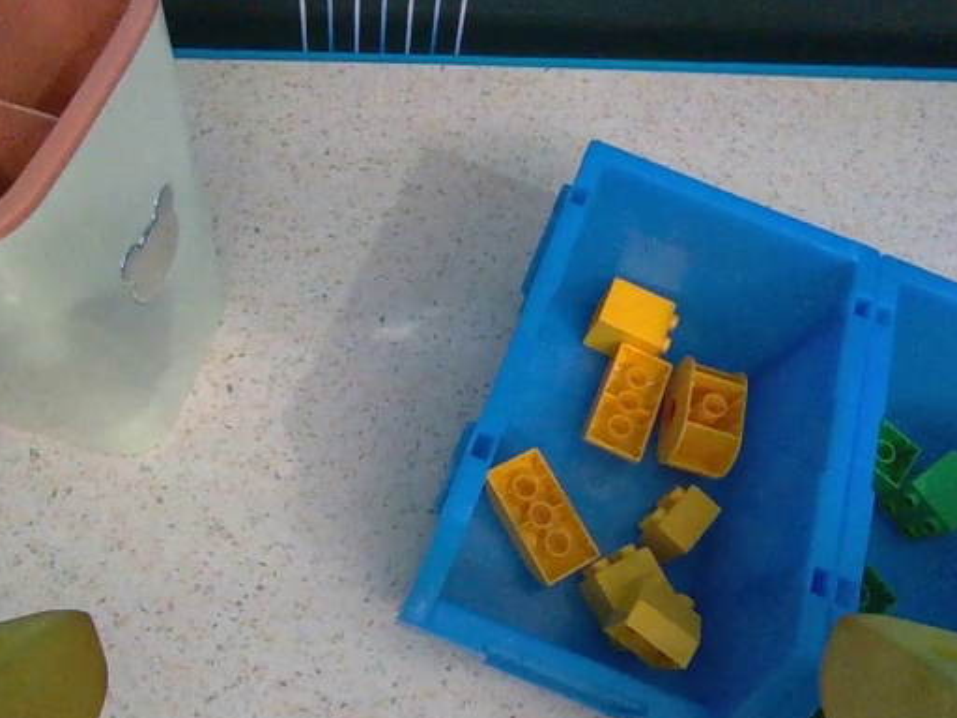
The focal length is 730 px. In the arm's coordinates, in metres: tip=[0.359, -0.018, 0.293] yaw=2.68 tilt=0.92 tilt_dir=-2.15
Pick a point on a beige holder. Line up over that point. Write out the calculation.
Beige holder: at (19, 221)
Where the gripper would land: (371, 709)
Error right in the picture ≈ -0.115 m
Error up in the picture ≈ 0.121 m
Picture right, in the arm's axes = (cos(yaw), sin(yaw)) = (cos(2.68), sin(2.68)) = (-0.895, 0.445)
Picture up, in the arm's axes = (-sin(yaw), cos(yaw)) = (-0.445, -0.895)
Move = error right × picture right + error up × picture up = -0.115 × (-0.895, 0.445) + 0.121 × (-0.445, -0.895) = (0.049, -0.159) m
Goal = tip + move = (0.359, -0.018) + (0.049, -0.159) = (0.408, -0.177) m
Distance to move = √(0.049² + (-0.159)²) = 0.166 m
Lined up before moving (within 0.02 m)? 0.166 ≥ 0.02, so no
